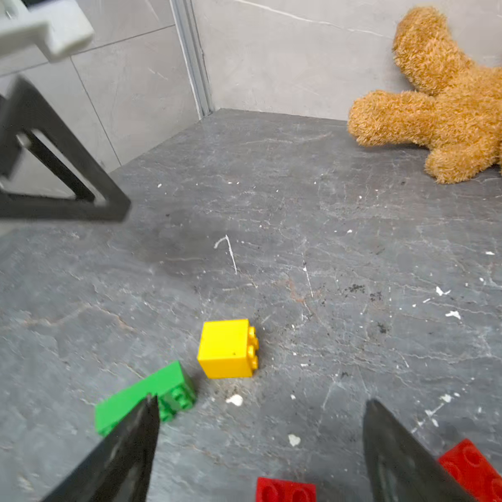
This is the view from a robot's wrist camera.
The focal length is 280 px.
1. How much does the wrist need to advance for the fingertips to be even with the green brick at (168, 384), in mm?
It's 75 millimeters.
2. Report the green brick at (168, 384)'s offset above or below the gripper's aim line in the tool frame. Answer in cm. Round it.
The up/down move of the end effector in its own frame that lines it up with the green brick at (168, 384) is 8 centimeters down.
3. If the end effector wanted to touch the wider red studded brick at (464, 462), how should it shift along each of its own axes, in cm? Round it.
Move 11 centimeters right, 8 centimeters down and 3 centimeters forward.
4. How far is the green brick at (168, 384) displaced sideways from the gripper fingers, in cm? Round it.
Probably 7 centimeters left.
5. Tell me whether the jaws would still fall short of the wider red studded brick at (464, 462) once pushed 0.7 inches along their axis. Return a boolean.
True
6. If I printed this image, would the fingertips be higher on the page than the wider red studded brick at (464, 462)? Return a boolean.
True.
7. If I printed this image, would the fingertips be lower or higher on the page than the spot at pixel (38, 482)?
In the image, the fingertips appear higher than the spot at pixel (38, 482).
